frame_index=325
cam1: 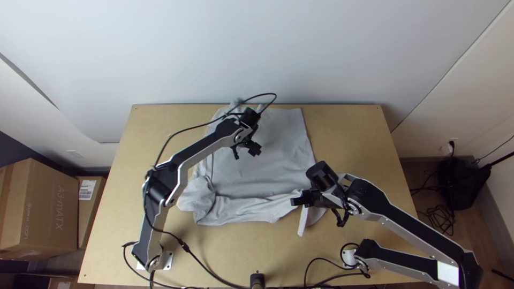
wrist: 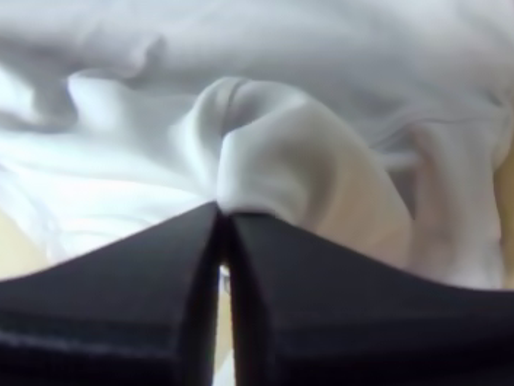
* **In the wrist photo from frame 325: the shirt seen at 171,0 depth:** 242 mm
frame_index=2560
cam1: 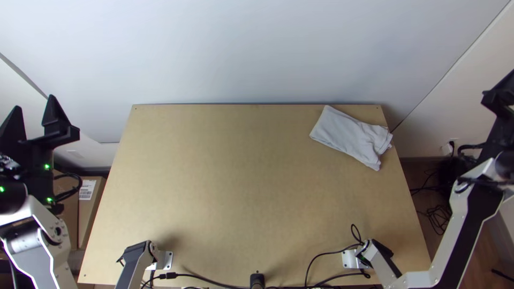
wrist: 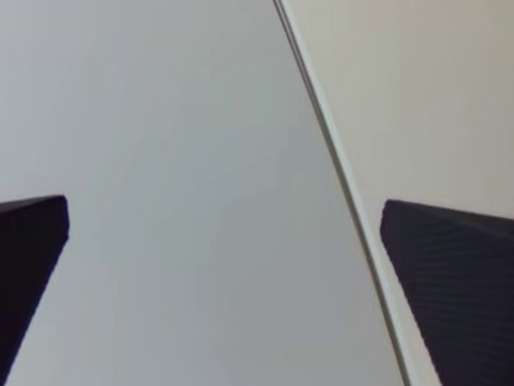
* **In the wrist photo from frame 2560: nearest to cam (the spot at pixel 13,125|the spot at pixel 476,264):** the spot at pixel 476,264
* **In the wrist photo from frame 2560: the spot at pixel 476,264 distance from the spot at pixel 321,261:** 539 mm
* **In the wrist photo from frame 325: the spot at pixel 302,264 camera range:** 69 mm
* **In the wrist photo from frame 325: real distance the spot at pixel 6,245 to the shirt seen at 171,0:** 169 mm
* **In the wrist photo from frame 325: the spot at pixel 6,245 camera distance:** 266 mm
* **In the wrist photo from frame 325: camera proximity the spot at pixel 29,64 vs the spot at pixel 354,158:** the spot at pixel 354,158
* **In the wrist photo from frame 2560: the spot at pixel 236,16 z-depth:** 650 mm
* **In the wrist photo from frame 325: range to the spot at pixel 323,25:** 229 mm
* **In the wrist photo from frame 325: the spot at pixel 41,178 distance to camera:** 234 mm
